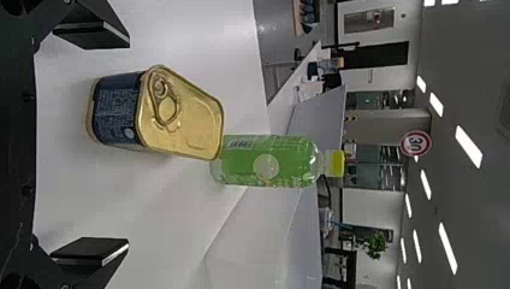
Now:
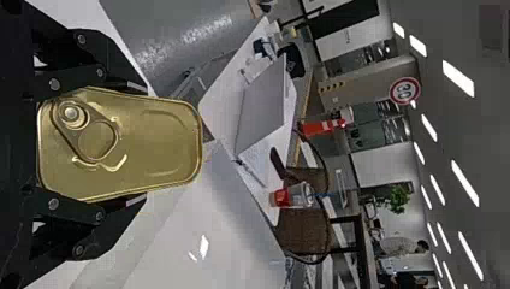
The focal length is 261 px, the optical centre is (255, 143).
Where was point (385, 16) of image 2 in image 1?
[411, 67]
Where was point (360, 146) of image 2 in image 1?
[353, 183]
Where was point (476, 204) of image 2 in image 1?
[454, 271]
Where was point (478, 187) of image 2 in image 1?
[459, 255]
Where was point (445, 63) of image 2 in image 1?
[459, 128]
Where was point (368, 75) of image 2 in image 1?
[381, 118]
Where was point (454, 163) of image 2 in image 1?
[441, 225]
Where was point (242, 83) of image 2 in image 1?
[294, 99]
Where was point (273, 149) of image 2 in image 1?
hidden
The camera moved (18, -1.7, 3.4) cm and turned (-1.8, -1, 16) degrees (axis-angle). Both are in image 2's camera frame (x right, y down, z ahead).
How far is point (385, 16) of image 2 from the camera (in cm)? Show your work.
Same point in image 1: (411, 67)
Lens distortion: small
Corrected for the turn = (411, 67) rotated by (1.8, 1, -16) degrees = (390, 16)
Shift in x = 390 - 385 = 5 px, too small to triangulate
Estimated depth ~ 847.3 cm
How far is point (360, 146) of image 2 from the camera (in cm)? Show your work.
Same point in image 1: (353, 183)
Lens distortion: small
Corrected for the turn = (353, 183) rotated by (1.8, 1, -16) degrees = (364, 146)
Shift in x = 364 - 360 = 4 px, too small to triangulate
Estimated depth ~ 1004.0 cm
